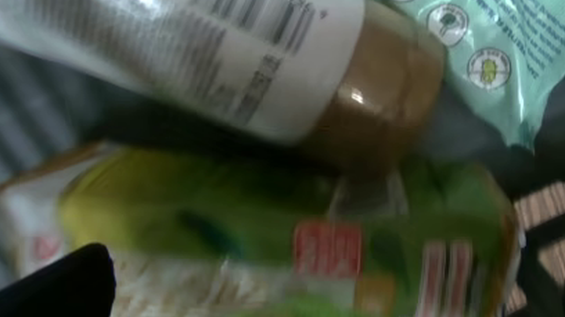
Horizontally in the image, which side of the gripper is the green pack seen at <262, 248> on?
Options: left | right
left
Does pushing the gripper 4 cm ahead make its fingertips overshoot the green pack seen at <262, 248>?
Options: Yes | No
Yes
